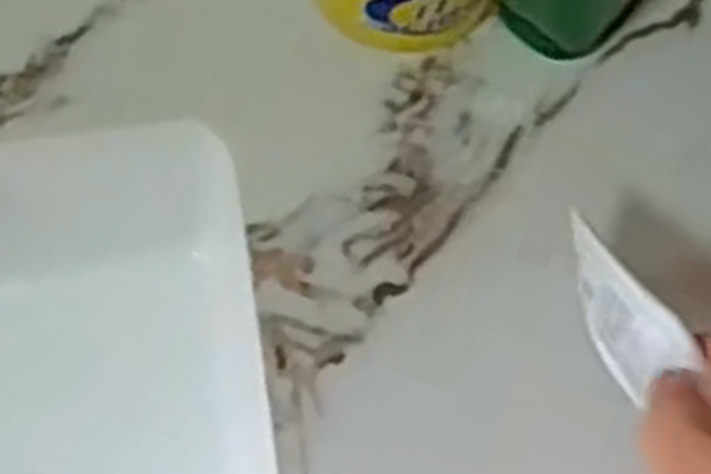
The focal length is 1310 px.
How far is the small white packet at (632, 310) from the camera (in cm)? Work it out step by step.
Opposite edges: (574, 212), (697, 373)
Actual size ≈ 7.6 cm
Size in pixels = √((697 - 574)² + (373 - 212)²) = 203 px
Depth = focal length · actual size / size in pixels = 1310 · 7.6 / 203 = 49.0 cm
